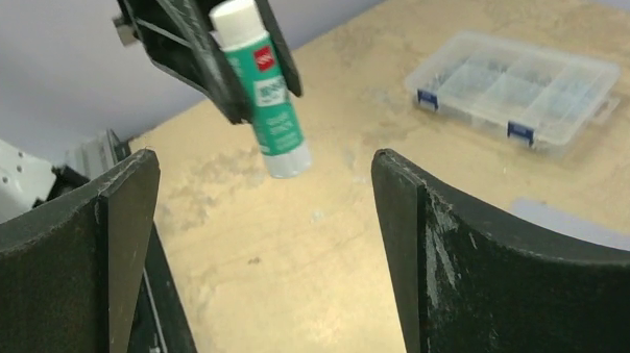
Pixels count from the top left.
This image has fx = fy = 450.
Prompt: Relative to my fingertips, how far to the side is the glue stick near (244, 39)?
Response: 8 mm to the left.

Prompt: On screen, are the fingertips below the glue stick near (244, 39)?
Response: Yes.

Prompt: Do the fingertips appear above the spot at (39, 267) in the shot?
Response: Yes.

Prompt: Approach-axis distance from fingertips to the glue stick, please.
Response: 53 mm.

